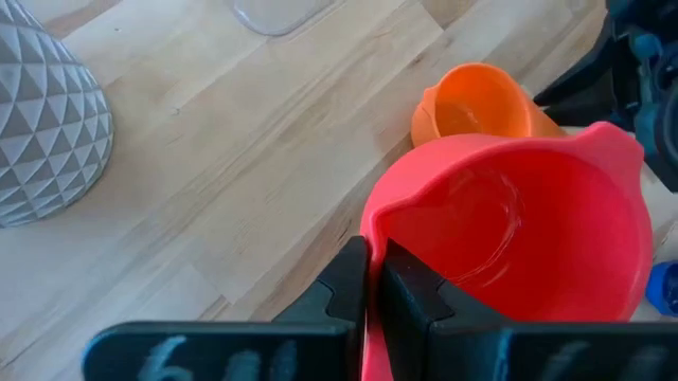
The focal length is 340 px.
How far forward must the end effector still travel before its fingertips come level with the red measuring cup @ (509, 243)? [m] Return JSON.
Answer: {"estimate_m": 0.027}
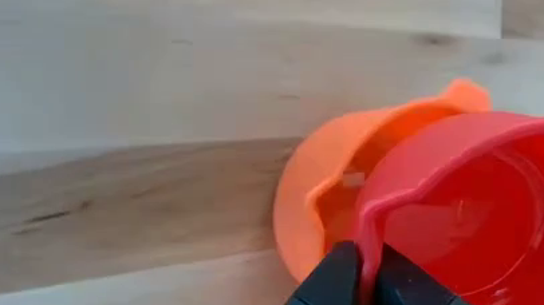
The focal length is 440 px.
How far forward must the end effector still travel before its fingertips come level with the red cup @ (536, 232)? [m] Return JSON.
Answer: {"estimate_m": 0.029}
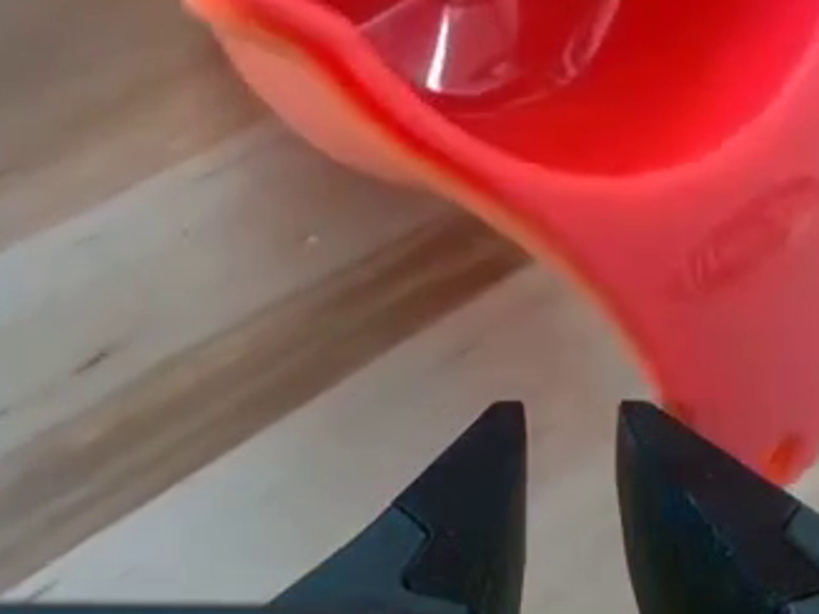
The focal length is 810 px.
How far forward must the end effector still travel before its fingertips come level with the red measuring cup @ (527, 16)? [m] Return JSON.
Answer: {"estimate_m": 0.049}
